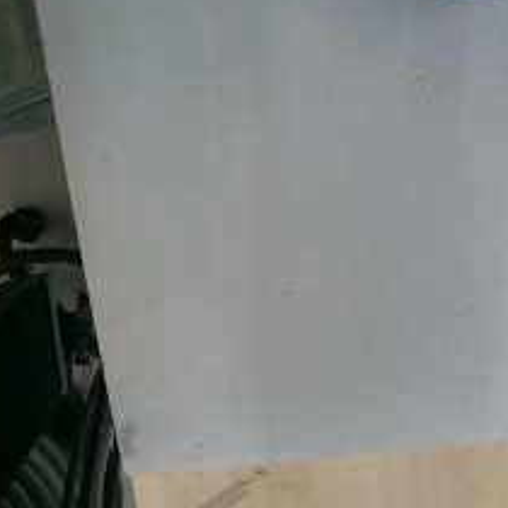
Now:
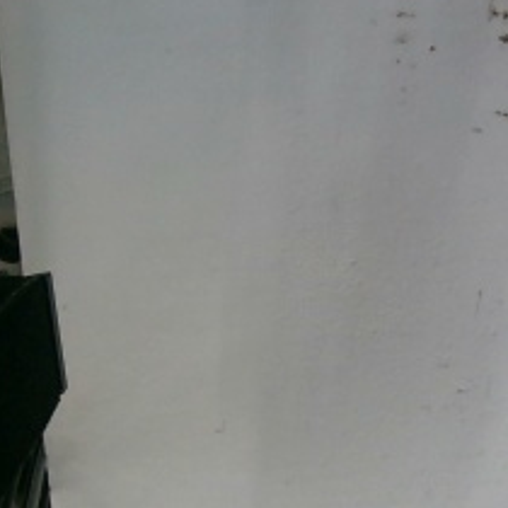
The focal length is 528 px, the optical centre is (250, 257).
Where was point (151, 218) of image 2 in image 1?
[192, 55]
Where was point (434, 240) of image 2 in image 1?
[502, 46]
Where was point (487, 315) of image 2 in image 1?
out of view
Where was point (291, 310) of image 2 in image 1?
[354, 145]
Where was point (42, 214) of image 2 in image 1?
[74, 63]
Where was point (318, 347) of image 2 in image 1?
[387, 185]
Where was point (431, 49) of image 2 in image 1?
out of view
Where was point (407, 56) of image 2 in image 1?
out of view
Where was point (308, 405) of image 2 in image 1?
[382, 256]
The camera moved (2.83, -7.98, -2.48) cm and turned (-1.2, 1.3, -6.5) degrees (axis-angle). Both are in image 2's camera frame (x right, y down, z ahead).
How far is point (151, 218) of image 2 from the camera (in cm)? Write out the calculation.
In image 1: (192, 55)
Lens distortion: small
With the camera's turn undone = (192, 55) rotated by (1.2, -1.3, 6.5) degrees = (203, 36)
Disparity in y = 36 - 218 = -182 px
Pixels from centre = 36 - 257 = -221 px
Depth = (focal length * move down - pixels from centre * move ahead) / disparity = (528 * (-7.98) - (-221) * (-2.48)) / (-182) = (-4213.44 - 548.08) / (-182) = -4761.52 / (-182) = 26.2 cm
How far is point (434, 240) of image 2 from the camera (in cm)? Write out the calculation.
In image 1: (502, 46)
Lens distortion: small
With the camera's turn undone = (502, 46) rotated by (1.2, -1.3, 6.5) degrees = (512, 65)
Disparity in y = 65 - 240 = -175 px
Pixels from centre = 65 - 257 = -192 px
Depth = (focal length * move down - pixels from centre * move ahead) / disparity = (528 * (-7.98) - (-192) * (-2.48)) / (-175) = (-4213.44 - 476.16) / (-175) = -4689.6 / (-175) = 26.8 cm
